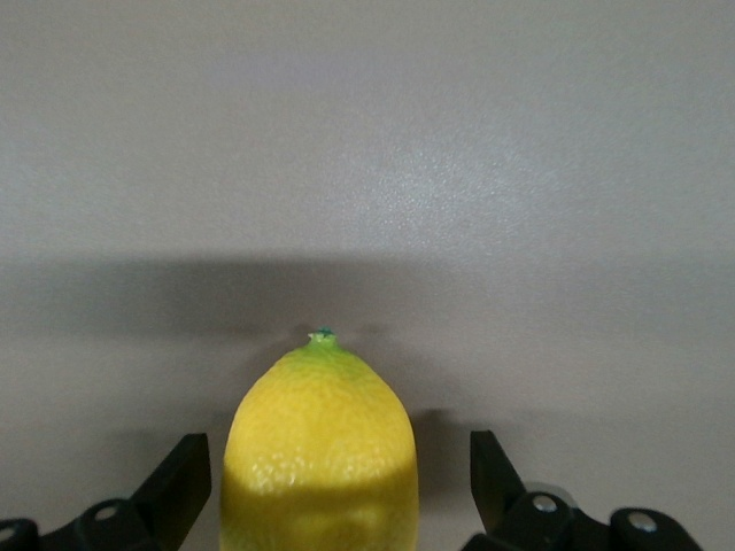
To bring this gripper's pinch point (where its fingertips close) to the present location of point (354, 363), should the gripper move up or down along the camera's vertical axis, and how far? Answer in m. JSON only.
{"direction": "up", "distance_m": 0.032}

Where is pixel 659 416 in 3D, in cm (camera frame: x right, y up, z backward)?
(11.0, -5.3, -16.7)

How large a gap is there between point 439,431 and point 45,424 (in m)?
0.145

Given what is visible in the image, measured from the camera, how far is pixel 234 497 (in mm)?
121

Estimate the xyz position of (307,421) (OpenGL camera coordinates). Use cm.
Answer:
(-1.7, -4.0, -12.2)

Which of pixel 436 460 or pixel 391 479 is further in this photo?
pixel 436 460

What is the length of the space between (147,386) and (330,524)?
89 mm

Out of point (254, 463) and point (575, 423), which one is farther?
point (575, 423)

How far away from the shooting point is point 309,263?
0.158 m

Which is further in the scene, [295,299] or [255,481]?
[295,299]

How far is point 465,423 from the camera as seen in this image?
16.5 cm

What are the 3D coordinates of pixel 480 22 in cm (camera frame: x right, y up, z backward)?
(3.8, 8.8, -15.2)

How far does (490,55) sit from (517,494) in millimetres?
138

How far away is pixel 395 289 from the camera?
16.0 centimetres

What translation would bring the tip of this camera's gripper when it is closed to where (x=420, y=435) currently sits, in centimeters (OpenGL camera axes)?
(3.0, 0.1, -0.2)

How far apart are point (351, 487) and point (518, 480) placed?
0.044 metres

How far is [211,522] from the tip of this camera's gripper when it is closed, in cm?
6.0

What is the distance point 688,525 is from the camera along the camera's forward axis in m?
0.171

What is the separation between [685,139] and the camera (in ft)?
0.515

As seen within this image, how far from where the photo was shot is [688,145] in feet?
0.516

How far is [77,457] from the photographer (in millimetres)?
163

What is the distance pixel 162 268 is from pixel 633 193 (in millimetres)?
171

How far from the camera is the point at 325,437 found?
0.393ft

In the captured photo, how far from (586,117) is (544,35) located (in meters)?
0.032

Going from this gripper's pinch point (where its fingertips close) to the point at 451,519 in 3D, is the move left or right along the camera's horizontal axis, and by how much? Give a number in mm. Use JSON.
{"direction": "right", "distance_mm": 42}
